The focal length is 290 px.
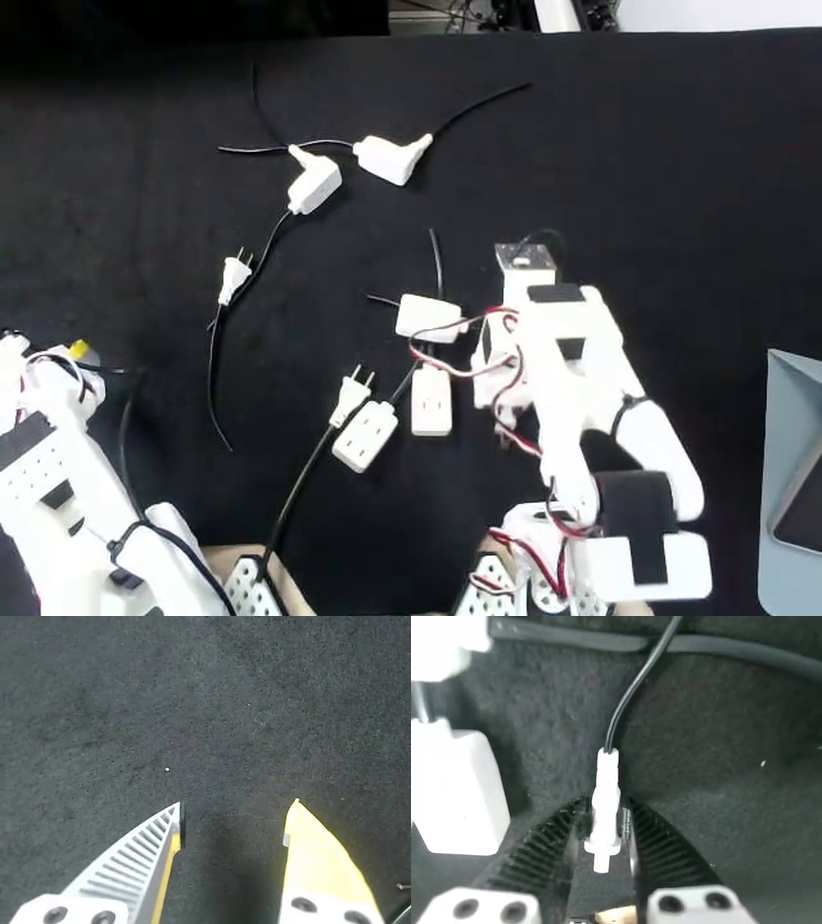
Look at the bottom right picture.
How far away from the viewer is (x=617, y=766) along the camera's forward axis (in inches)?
4.30

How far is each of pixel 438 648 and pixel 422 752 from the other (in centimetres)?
3.9

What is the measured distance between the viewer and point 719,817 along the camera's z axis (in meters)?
0.129

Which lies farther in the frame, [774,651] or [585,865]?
[585,865]

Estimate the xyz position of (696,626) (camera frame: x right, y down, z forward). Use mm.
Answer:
(24, -41, 86)

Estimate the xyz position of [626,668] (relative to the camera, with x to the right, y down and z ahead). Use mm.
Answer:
(5, -31, 93)

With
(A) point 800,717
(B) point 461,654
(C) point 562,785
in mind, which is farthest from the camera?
(C) point 562,785

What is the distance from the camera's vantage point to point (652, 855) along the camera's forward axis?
0.093 m

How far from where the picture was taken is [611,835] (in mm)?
115

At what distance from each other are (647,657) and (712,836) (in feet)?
0.287

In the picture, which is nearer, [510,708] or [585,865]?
[510,708]

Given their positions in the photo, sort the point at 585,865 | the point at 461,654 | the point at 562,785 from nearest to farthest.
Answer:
the point at 461,654 < the point at 562,785 < the point at 585,865

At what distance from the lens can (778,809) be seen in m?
0.125

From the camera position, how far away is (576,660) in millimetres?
93

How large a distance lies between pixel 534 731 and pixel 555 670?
25mm

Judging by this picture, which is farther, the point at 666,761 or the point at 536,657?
the point at 666,761

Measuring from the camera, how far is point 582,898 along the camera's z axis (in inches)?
6.69

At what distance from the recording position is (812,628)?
3.33 inches

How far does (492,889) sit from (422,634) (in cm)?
6.6

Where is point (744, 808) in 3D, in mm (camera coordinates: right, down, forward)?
(56, 18, 125)

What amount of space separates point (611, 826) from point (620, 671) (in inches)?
2.28

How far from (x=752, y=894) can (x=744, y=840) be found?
46mm

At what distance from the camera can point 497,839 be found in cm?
11.8
